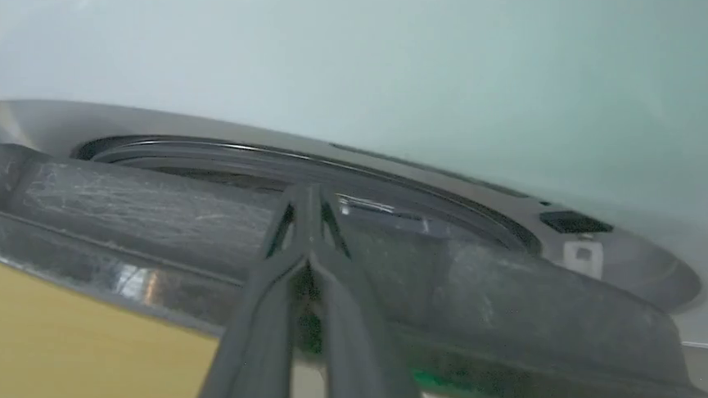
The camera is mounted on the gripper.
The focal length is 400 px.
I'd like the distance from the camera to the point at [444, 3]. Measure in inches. 2.4 inches.
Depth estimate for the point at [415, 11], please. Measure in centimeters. 6.4 centimeters.
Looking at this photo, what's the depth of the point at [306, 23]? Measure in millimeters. 70 millimeters.
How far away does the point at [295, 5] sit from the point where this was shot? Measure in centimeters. 6.7 centimeters.
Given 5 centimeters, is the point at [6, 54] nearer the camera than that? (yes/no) No.
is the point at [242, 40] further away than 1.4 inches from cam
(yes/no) Yes.
